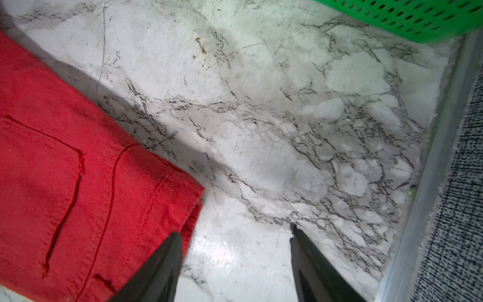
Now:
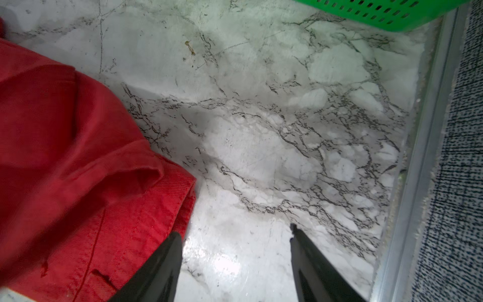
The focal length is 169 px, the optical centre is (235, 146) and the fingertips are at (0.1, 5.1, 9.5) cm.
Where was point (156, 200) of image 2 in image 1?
[162, 210]
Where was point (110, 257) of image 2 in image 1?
[113, 263]
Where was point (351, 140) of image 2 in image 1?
[365, 154]
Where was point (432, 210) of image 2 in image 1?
[436, 225]
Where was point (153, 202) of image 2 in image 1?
[159, 211]
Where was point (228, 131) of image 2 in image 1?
[238, 137]
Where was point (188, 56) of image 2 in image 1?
[199, 54]
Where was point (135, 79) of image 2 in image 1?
[141, 76]
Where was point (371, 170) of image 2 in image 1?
[383, 185]
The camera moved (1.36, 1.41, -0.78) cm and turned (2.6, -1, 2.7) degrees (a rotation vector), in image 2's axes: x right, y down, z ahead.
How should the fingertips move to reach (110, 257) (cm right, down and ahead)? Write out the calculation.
Match in image 1: (113, 263)
Lens distortion: small
With the camera's turn undone = (113, 263) rotated by (-2.6, 1, -2.7) degrees = (119, 279)
Shift in y = 279 - 257 = 22 px
Pixels from centre = 279 - 146 = 133 px
Depth = (focal length * move down - pixels from centre * move ahead) / shift = (169 * 1.41 - 133 * (-0.78)) / 22 = (238.29 - (-103.74)) / 22 = 342.03 / 22 = 15.5 cm
Right of the camera ≈ -11.5 cm
Down from the camera ≈ 9.5 cm
Offset = (right, down, depth) - fingertips = (-11.5, 9.5, 15.5) - (0.1, 5.1, 9.5) = (-11.6, 4.4, 6.0) cm
Between the fingers? no
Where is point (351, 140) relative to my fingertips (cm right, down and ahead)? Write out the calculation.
Match in image 1: (365, 154)
Lens distortion: small
With the camera's turn undone = (365, 154) rotated by (-2.6, 1, -2.7) degrees = (370, 156)
Shift in x = 370 - 351 = 19 px
Pixels from centre = 370 - 235 = 135 px
Depth = (focal length * move right - pixels from centre * move ahead) / shift = (169 * 1.36 - 135 * (-0.78)) / 19 = (229.84 - (-105.3)) / 19 = 335.14 / 19 = 17.6 cm
Right of the camera = (x - centre x) * depth / focal length = (351 - 235) * 17.6 / 169 = 12.1 cm
Down from the camera = (y - centre y) * depth / focal length = (140 - 146) * 17.6 / 169 = -0.6 cm
Offset = (right, down, depth) - fingertips = (12.1, -0.6, 17.6) - (0.1, 5.1, 9.5) = (12.0, -5.7, 8.1) cm
Between the fingers? no
